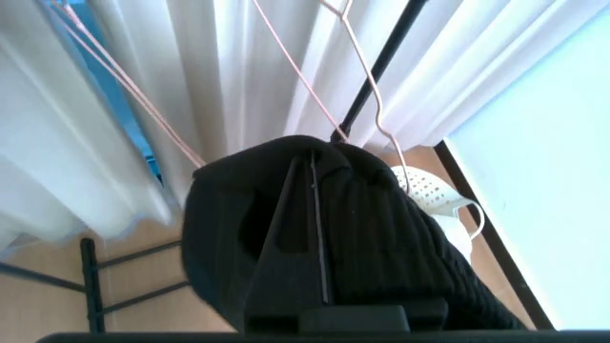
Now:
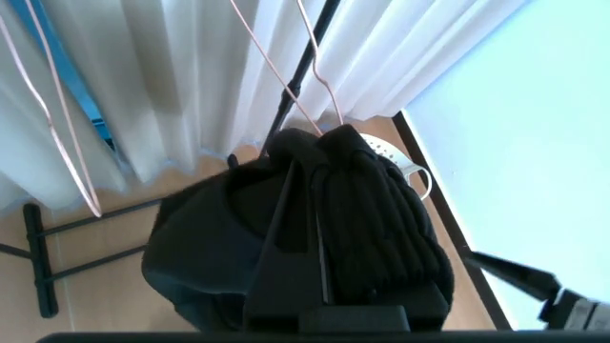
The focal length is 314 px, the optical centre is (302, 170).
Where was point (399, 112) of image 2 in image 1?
[442, 142]
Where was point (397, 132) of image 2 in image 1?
[441, 163]
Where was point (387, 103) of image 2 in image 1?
[429, 132]
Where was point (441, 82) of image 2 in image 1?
[488, 110]
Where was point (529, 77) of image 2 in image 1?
[592, 103]
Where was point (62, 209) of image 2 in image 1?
[115, 238]
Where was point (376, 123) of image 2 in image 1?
[417, 153]
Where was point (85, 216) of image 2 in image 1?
[134, 250]
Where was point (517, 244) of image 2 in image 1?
[589, 287]
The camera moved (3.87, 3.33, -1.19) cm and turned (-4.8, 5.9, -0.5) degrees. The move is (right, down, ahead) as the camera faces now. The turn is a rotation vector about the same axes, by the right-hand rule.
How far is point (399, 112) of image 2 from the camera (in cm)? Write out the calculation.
Same point in image 1: (442, 142)
Lens distortion: small
Corrected for the turn = (442, 142) rotated by (4.8, -5.9, 0.5) degrees = (406, 118)
Disparity in x = 406 − 399 = 7 px, too small to triangulate
Depth ≈ 176.4 cm
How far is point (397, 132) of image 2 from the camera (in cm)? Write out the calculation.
Same point in image 1: (441, 163)
Lens distortion: small
Corrected for the turn = (441, 163) rotated by (4.8, -5.9, 0.5) degrees = (405, 138)
Disparity in x = 405 − 397 = 8 px, too small to triangulate
Depth ≈ 180.8 cm
